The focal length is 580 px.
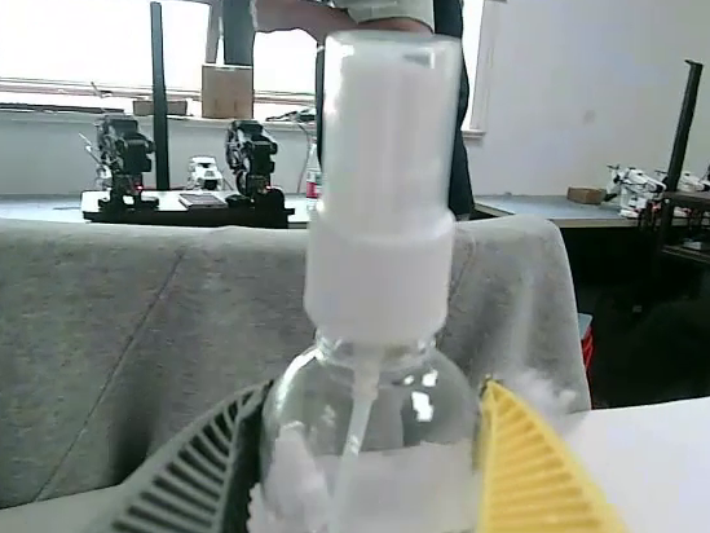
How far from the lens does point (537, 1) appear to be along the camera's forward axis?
2974mm

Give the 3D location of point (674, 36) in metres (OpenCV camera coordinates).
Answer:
(1.693, -1.216, 3.179)

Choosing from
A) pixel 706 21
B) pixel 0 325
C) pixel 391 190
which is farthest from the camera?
pixel 706 21

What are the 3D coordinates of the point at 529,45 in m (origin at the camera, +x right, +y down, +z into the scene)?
(0.879, -1.111, 3.008)

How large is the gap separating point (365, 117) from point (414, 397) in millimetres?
48

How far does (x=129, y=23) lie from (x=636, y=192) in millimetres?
2139

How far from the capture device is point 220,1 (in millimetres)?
2485

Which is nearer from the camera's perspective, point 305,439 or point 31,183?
point 305,439

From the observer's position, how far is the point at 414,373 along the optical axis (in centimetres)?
10.3

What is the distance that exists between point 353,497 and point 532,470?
3.0 centimetres

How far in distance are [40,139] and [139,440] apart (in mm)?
2231

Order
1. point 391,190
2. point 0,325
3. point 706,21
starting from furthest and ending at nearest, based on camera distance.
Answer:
point 706,21 → point 0,325 → point 391,190

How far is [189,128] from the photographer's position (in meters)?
2.42

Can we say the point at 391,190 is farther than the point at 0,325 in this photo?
No

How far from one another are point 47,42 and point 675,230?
248.9cm

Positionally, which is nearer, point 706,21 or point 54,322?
point 54,322

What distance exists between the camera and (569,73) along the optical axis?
10.148ft

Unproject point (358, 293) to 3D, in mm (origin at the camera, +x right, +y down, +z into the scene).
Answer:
(1, 4, 95)

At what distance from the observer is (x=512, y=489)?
0.300 feet

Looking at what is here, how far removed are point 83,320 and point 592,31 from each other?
326.5 cm

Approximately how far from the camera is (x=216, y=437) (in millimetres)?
99

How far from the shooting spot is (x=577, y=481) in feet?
0.30

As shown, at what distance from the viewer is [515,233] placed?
19.98 inches
